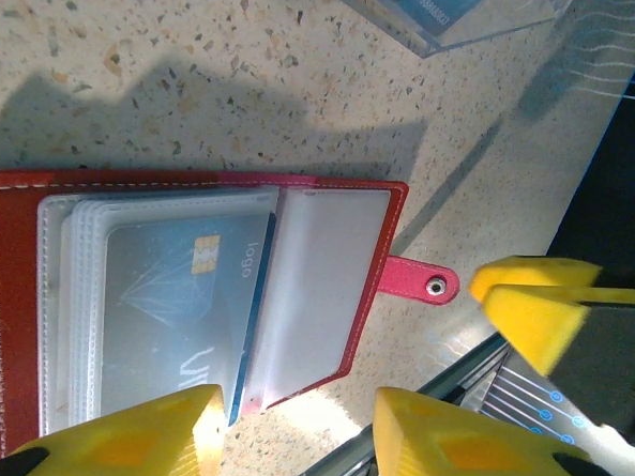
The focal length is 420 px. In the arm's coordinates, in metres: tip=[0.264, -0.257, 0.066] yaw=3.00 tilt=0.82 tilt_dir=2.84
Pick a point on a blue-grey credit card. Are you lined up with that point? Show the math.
Blue-grey credit card: at (180, 309)
Spot straight below the gripper: (186, 316)
Error right in the picture ≈ -0.001 m
Error up in the picture ≈ 0.004 m
Picture right, in the arm's axes = (cos(yaw), sin(yaw)) = (cos(3.00), sin(3.00)) = (-0.990, 0.141)
Picture up, in the arm's axes = (-sin(yaw), cos(yaw)) = (-0.141, -0.990)
Move = error right × picture right + error up × picture up = -0.001 × (-0.990, 0.141) + 0.004 × (-0.141, -0.990) = (0.000, -0.004) m
New position = tip + move = (0.264, -0.257) + (0.000, -0.004) = (0.264, -0.261) m
Distance to move = √(0.000² + (-0.004)²) = 0.004 m
Lined up (within 0.02 m)? 0.004 < 0.02, so yes
